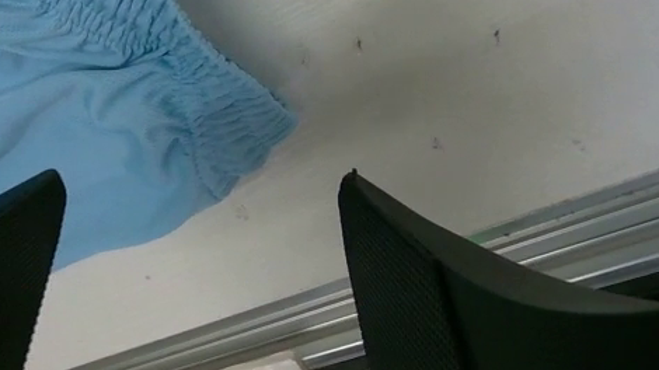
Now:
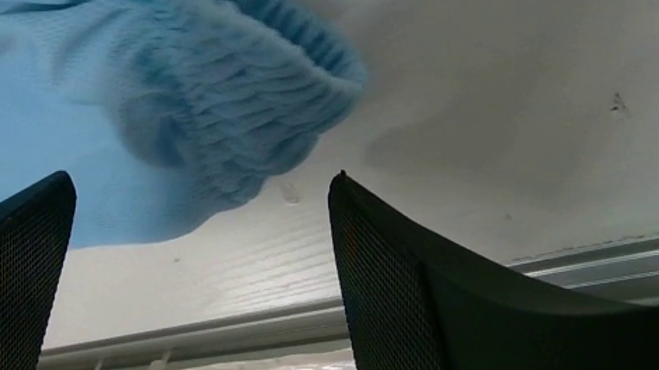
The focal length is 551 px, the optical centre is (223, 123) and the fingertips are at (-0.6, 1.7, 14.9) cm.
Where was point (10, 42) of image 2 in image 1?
[69, 91]
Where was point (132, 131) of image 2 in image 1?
[149, 149]
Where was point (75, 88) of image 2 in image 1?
[112, 122]
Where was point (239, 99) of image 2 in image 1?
[228, 121]
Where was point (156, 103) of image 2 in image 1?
[169, 130]
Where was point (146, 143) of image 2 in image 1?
[157, 161]
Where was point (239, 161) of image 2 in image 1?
[221, 166]
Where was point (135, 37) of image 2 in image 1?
[158, 89]
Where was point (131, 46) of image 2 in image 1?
[155, 95]
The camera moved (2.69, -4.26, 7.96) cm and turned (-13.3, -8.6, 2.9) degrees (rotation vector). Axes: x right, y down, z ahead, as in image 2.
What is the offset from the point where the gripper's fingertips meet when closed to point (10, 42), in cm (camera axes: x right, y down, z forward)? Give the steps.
Match in image 1: (69, 91)
Lens distortion: small
Corrected for the turn = (69, 91) rotated by (13.3, 8.6, -2.9) degrees = (147, -33)
Parallax in x = 147 - 10 = 137 px
Pixels from centre = 147 - 223 = -76 px
Depth = (focal length * move right - pixels from centre * move ahead) / parallax = (551 * 2.69 - (-76) * 7.96) / 137 = (1482.19 - (-604.96)) / 137 = 2087.15 / 137 = 15.2 cm
Right of the camera = (x - centre x) * depth / focal length = (10 - 223) * 15.2 / 551 = -5.9 cm
Down from the camera = (y - centre y) * depth / focal length = (42 - 123) * 15.2 / 551 = -2.2 cm
From the fingertips = (right, down, depth) - fingertips = (-5.9, -2.2, 15.2) - (-0.6, 1.7, 14.9) = (-5.3, -3.9, 0.3) cm
Between the fingers? no
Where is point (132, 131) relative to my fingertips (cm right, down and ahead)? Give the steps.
Match in image 1: (149, 149)
Lens distortion: small
Corrected for the turn = (149, 149) rotated by (13.3, 8.6, -2.9) degrees = (230, 22)
Parallax in y = 22 - 131 = -109 px
Pixels from centre = 22 - 123 = -101 px
Depth = (focal length * move down - pixels from centre * move ahead) / parallax = (551 * (-4.26) - (-101) * 7.96) / (-109) = (-2347.26 - (-803.96)) / (-109) = -1543.3 / (-109) = 14.2 cm
Right of the camera = (x - centre x) * depth / focal length = (132 - 223) * 14.2 / 551 = -2.3 cm
Down from the camera = (y - centre y) * depth / focal length = (131 - 123) * 14.2 / 551 = 0.2 cm
From the fingertips = (right, down, depth) - fingertips = (-2.3, 0.2, 14.2) - (-0.6, 1.7, 14.9) = (-1.7, -1.5, -0.7) cm
Between the fingers? maybe
